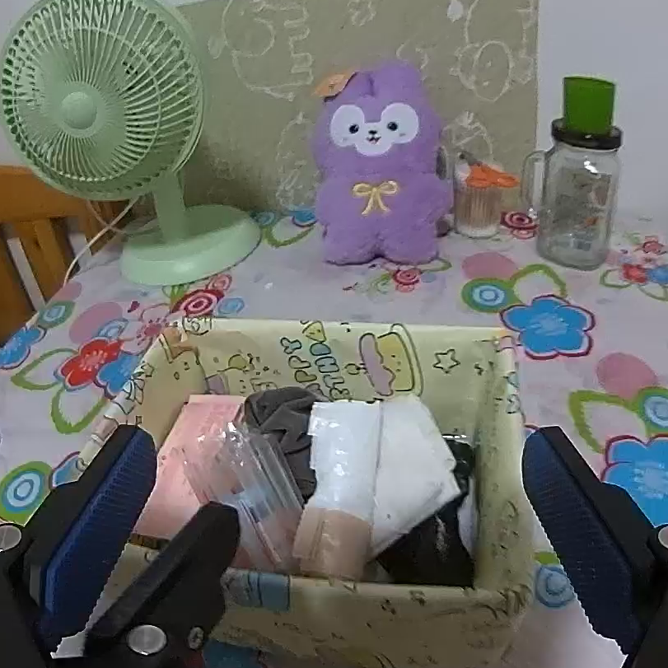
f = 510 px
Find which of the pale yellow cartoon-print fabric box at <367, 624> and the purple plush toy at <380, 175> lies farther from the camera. It's the purple plush toy.
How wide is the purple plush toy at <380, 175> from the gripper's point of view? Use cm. Somewhere near 13 centimeters.
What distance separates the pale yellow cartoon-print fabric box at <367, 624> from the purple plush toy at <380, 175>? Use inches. My estimate is 16 inches.
